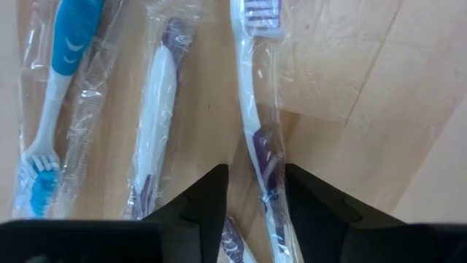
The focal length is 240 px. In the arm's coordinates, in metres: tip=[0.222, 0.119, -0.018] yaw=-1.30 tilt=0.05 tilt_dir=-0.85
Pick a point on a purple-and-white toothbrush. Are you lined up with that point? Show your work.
Purple-and-white toothbrush: at (257, 125)
Where the gripper would land: (255, 172)
Error right in the picture: about -0.001 m
Error up in the picture: about 0.026 m
Picture right, in the arm's axes = (cos(yaw), sin(yaw)) = (cos(-1.30), sin(-1.30)) = (0.267, -0.964)
Picture up, in the arm's axes = (-sin(yaw), cos(yaw)) = (0.964, 0.267)
Move = error right * picture right + error up * picture up = -0.001 * (0.267, -0.964) + 0.026 * (0.964, 0.267) = (0.025, 0.008) m
Goal = tip + move = (0.222, 0.119) + (0.025, 0.008) = (0.247, 0.127) m
Distance to move = sqrt(0.025^2 + 0.008^2) = 0.026 m
Lined up (within 0.02 m)? 0.026 >= 0.02, so no
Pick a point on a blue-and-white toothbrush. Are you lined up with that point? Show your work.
Blue-and-white toothbrush: at (59, 95)
Where the gripper would land: (255, 172)
Error right in the picture: about -0.076 m
Error up in the picture: about 0.038 m
Picture right, in the arm's axes = (cos(yaw), sin(yaw)) = (cos(-1.30), sin(-1.30)) = (0.267, -0.964)
Picture up, in the arm's axes = (-sin(yaw), cos(yaw)) = (0.964, 0.267)
Move = error right * picture right + error up * picture up = -0.076 * (0.267, -0.964) + 0.038 * (0.964, 0.267) = (0.016, 0.083) m
Goal = tip + move = (0.222, 0.119) + (0.016, 0.083) = (0.238, 0.202) m
Distance to move = sqrt(0.016^2 + 0.083^2) = 0.085 m
Lined up (within 0.02 m)? 0.085 >= 0.02, so no
